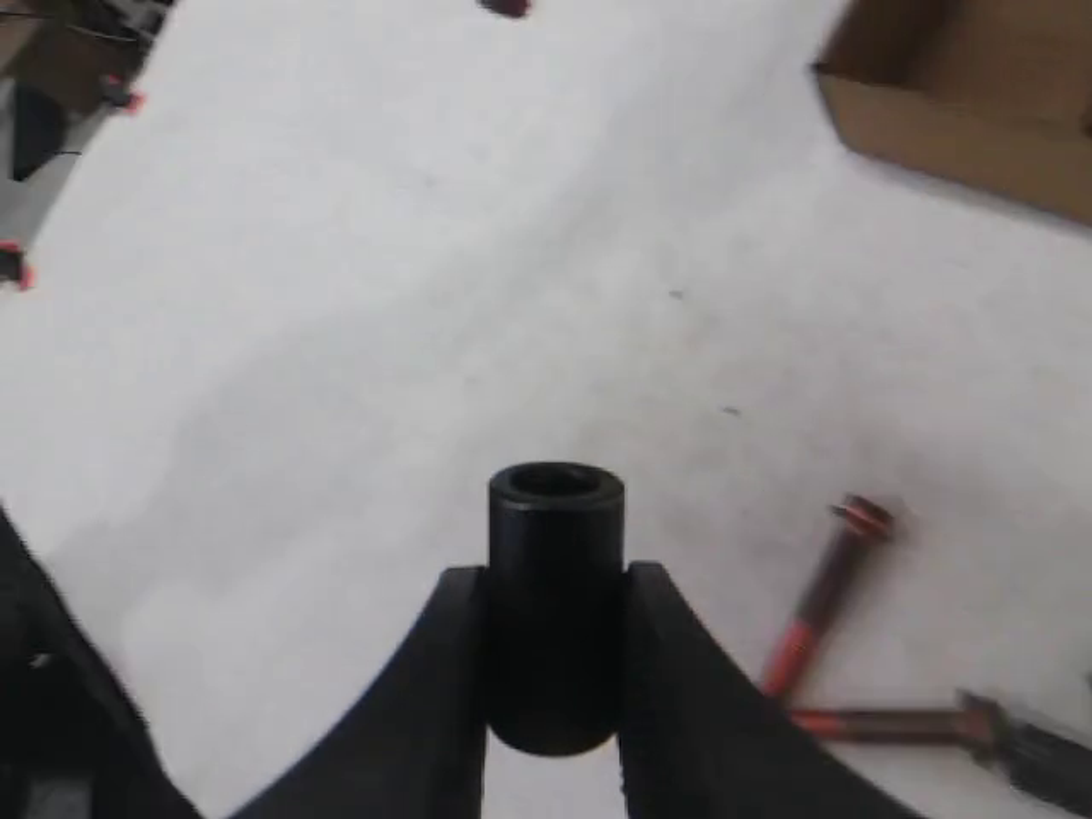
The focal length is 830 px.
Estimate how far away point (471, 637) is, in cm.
9.6
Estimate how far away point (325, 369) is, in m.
0.434
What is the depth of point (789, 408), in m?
0.309
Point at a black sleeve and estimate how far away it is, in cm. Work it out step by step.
Position in the image: (557, 632)
Opposite edges: (552, 463), (552, 756)
Size in pixels = 756 − 463 = 293 px
Actual size ≈ 3.9 cm
Depth = focal length × actual size ÷ size in pixels = 830 × 3.9 ÷ 293 = 11.0 cm
